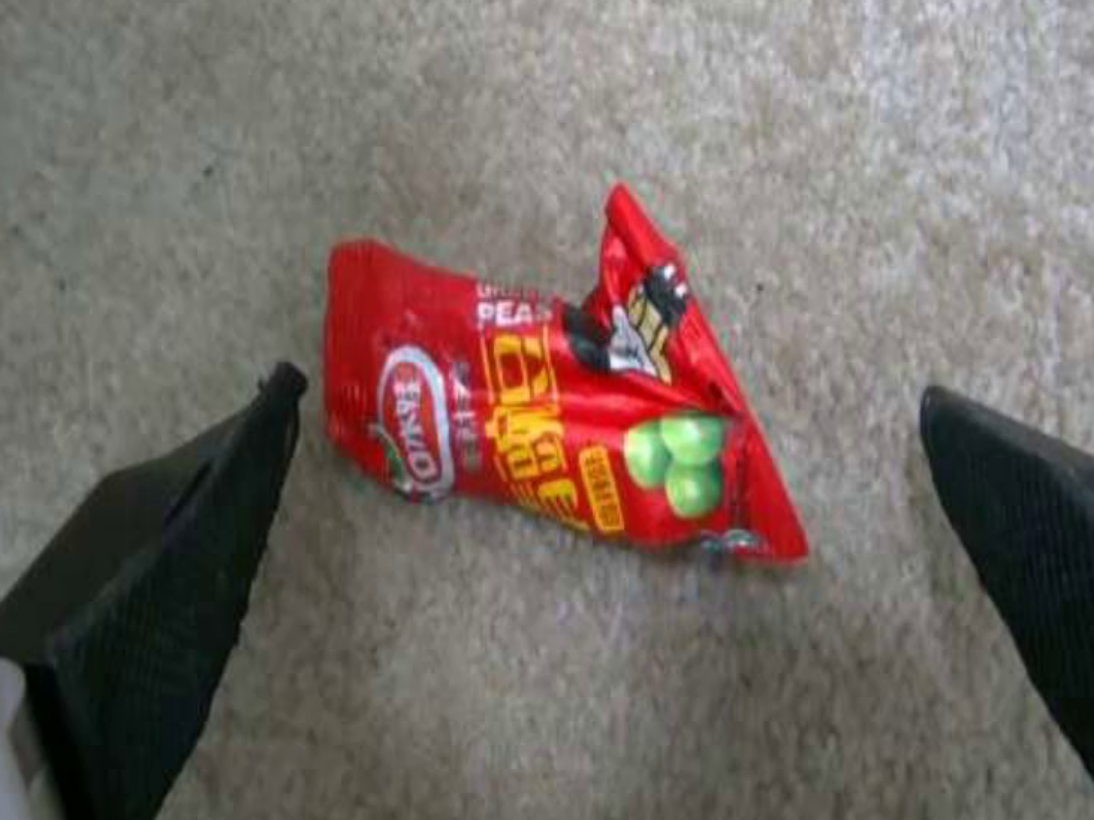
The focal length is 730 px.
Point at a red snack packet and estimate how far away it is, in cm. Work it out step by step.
Location: (599, 416)
Endpoints: (340, 448), (730, 368)
Span in the image = sqrt((730 - 340)^2 + (448 - 368)^2) = 398 px
True span: about 6.4 cm
Distance = focal length * true span / span in the image = 730 * 6.4 / 398 = 11.7 cm
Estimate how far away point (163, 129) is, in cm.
14.4
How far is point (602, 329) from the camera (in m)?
0.119
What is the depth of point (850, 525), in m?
0.131
